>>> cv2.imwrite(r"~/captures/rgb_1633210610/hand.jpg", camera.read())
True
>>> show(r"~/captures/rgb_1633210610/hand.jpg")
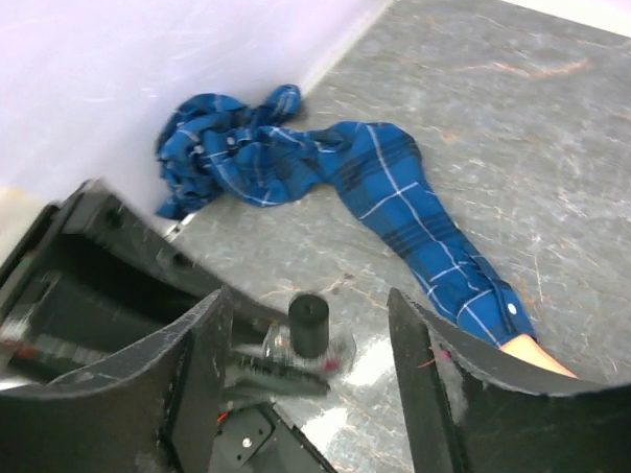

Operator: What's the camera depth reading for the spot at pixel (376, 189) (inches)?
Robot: About 21.1 inches
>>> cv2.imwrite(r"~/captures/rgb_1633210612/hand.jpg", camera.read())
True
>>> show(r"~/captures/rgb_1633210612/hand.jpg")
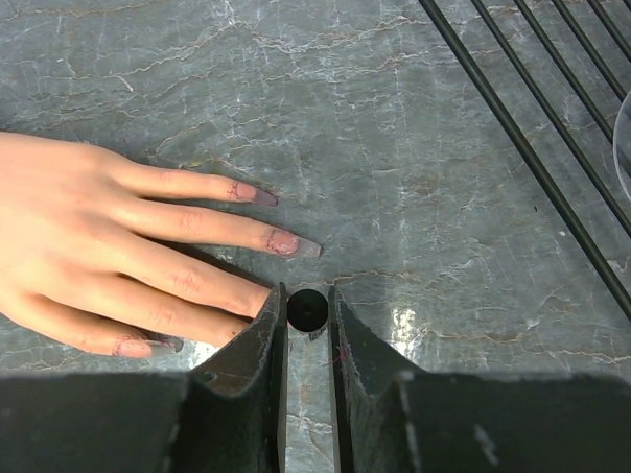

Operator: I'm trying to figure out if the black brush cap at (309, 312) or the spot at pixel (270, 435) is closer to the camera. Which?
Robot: The spot at pixel (270, 435)
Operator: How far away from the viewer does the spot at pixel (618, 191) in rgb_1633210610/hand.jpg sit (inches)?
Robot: About 19.5 inches
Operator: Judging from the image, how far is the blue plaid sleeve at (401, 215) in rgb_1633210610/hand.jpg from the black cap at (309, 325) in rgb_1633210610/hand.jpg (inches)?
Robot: About 15.5 inches
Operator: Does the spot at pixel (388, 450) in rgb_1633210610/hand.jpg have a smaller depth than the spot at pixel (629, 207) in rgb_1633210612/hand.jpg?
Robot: No
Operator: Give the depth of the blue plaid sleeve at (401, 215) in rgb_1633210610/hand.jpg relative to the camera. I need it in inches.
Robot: About 20.4 inches
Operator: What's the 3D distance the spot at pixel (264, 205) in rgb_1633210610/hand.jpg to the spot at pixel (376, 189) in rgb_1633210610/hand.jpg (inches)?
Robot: About 7.7 inches
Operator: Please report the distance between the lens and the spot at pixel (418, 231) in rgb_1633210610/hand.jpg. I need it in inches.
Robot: About 20.1 inches
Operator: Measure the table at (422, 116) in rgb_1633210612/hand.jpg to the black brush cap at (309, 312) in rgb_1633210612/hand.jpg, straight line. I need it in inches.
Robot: About 4.5 inches
